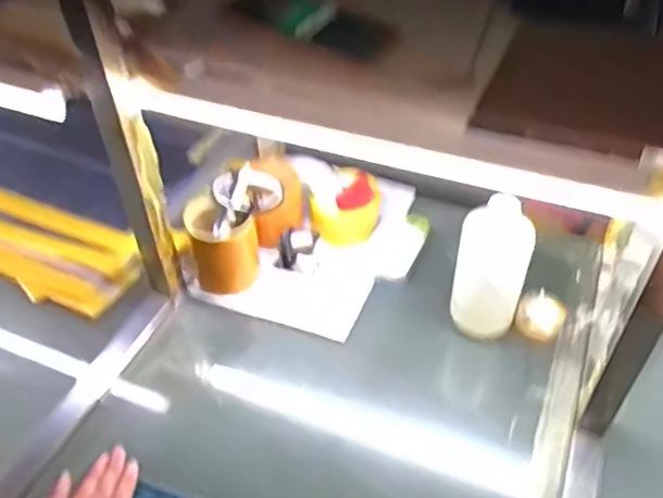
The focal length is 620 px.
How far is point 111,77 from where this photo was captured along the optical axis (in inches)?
21.95

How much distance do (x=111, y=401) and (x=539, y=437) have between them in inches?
18.09

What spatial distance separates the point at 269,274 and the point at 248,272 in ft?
0.095

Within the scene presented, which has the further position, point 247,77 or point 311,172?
point 311,172

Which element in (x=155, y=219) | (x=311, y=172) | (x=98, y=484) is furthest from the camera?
(x=311, y=172)

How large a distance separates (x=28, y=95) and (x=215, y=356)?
0.356m

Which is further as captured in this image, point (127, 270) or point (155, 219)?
point (127, 270)

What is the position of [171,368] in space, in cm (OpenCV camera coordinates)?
(-18.9, 14.0, 72.7)

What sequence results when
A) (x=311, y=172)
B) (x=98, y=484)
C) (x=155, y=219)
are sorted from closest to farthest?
(x=98, y=484), (x=155, y=219), (x=311, y=172)

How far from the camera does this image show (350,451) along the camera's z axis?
705 mm

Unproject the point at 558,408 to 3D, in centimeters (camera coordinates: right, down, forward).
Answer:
(23.7, 16.6, 64.4)

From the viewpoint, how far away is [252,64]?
0.703m

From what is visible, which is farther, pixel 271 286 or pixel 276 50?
pixel 271 286

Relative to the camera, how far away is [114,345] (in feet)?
2.419

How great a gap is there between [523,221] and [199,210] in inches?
14.94

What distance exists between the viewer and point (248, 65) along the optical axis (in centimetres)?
70.0

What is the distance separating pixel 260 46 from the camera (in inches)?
27.37

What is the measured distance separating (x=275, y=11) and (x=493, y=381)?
0.531 metres

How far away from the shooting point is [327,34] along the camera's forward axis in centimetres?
72.7

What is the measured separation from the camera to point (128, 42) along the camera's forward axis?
0.572 m

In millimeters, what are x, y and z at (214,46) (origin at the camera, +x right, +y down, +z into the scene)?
(-123, -214, 650)

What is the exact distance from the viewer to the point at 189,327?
750 mm

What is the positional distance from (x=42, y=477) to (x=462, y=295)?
1.555 feet
